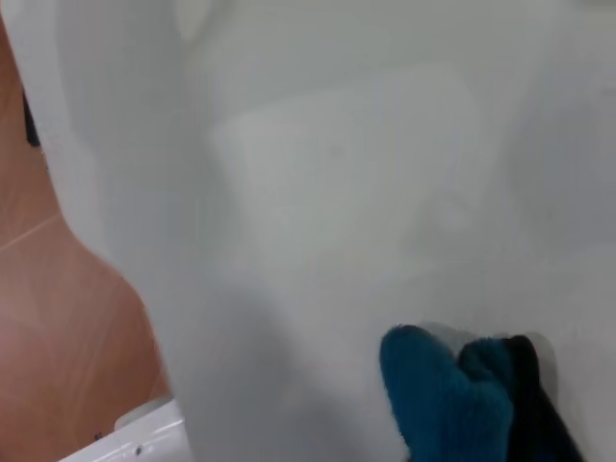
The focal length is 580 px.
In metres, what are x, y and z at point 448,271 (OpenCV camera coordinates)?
(0.050, 0.015, 0.219)

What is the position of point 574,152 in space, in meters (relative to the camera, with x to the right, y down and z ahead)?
(0.093, -0.029, 0.210)

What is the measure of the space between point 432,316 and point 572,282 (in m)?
0.051

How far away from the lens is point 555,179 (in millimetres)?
211

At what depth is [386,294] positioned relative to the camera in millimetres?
223

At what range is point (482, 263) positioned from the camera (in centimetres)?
21.6

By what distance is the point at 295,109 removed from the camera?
0.746 feet

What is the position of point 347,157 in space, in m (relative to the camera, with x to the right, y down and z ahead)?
(0.013, -0.029, 0.224)

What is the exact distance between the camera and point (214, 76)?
0.232m

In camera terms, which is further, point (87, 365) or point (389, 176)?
point (87, 365)

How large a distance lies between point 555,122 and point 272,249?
115 mm

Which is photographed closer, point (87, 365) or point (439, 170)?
point (439, 170)

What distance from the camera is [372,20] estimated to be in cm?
22.1

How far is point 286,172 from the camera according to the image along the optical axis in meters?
0.229

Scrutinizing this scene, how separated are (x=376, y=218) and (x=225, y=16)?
9.9 cm

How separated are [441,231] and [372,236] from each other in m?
0.026

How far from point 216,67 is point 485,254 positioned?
0.127 meters

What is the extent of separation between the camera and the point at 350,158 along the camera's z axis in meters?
0.224

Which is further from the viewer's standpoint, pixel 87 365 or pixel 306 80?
pixel 87 365

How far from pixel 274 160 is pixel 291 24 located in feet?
0.171

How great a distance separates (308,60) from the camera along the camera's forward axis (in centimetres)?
22.5
